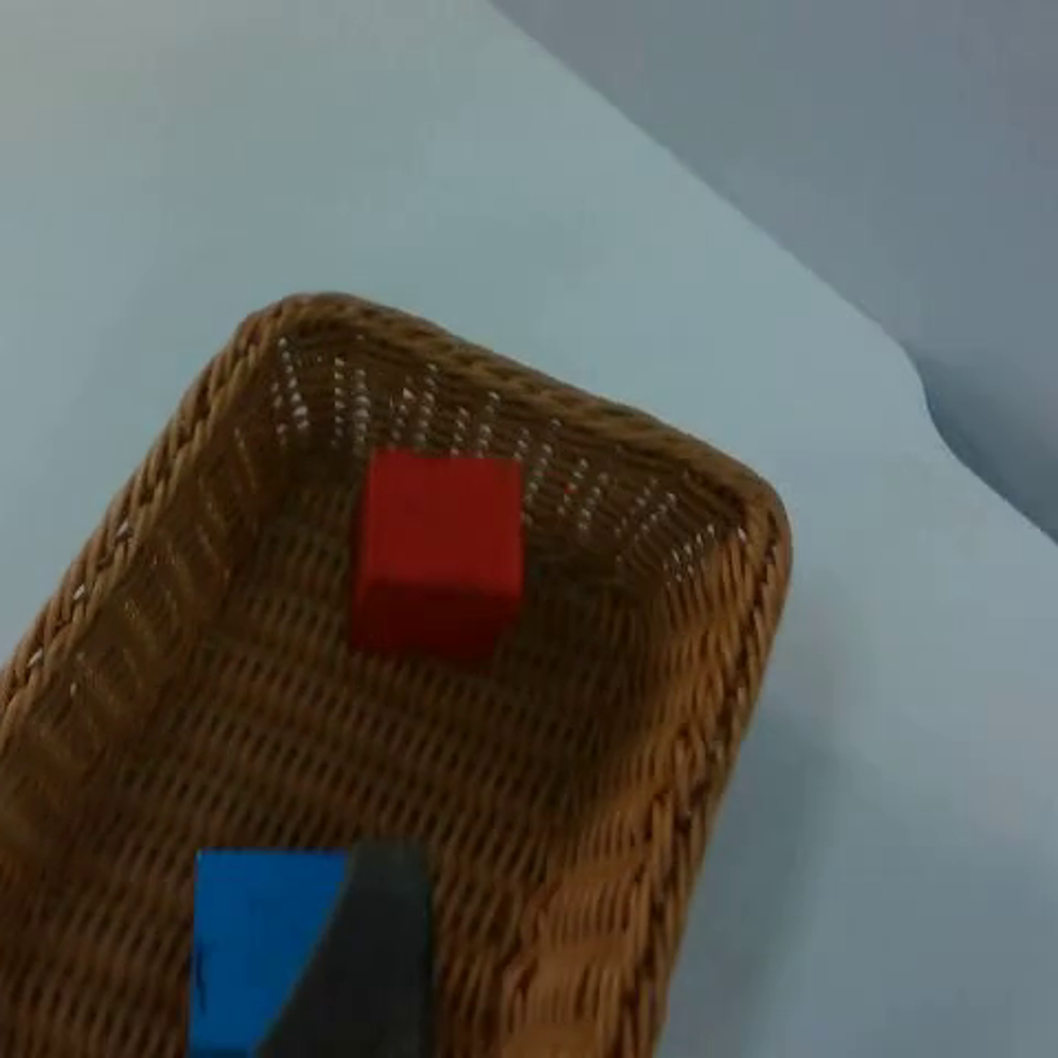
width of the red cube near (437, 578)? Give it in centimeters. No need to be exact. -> Looks like 5 centimeters.
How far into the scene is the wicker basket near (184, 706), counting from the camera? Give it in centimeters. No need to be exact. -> Somewhere near 43 centimeters.
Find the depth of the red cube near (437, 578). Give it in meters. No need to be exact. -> It's 0.41 meters away.
